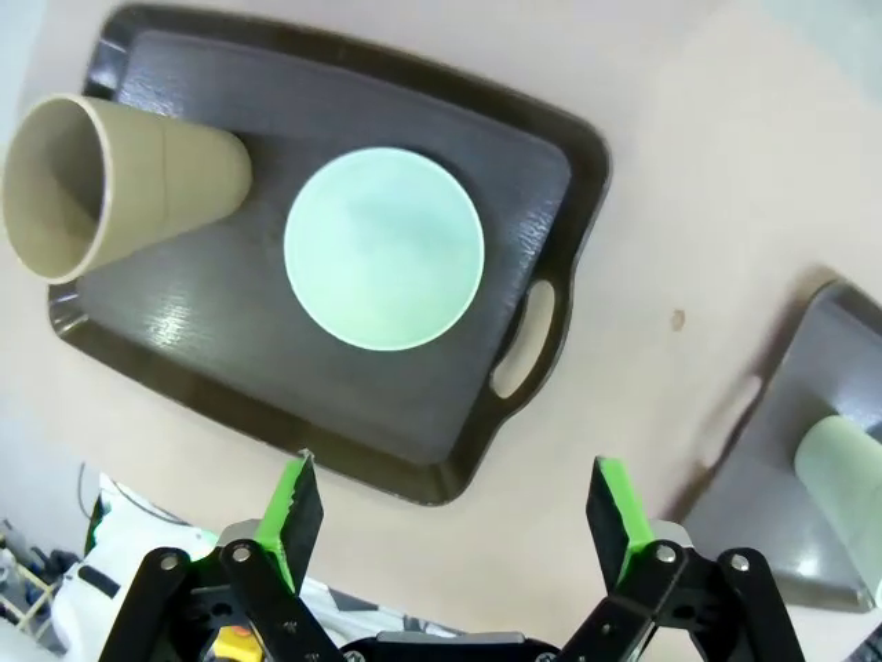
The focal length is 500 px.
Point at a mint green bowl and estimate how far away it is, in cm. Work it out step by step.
Position in the image: (383, 237)
Endpoints: (383, 148), (383, 349)
Apparent span = 349 - 148 = 201 px
True span ≈ 11.5 cm
Depth = focal length * true span / apparent span = 500 * 11.5 / 201 = 28.6 cm
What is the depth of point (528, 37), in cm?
27.8
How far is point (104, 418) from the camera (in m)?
0.40
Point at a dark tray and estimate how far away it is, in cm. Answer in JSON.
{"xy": [197, 316], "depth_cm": 35.4}
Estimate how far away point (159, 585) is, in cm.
8.1
